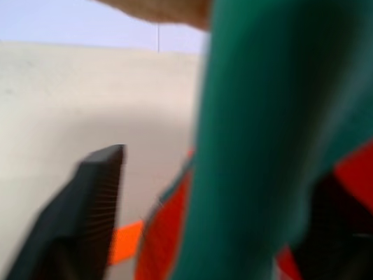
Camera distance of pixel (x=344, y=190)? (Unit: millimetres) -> 72 mm.
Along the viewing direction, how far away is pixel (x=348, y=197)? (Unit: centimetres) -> 7.1 cm.
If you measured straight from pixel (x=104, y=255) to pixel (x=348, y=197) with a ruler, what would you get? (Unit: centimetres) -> 6.5 cm.
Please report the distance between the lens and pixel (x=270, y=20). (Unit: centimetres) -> 5.5 cm.
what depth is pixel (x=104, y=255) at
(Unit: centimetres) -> 7.3 cm.
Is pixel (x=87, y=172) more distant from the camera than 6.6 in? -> No.
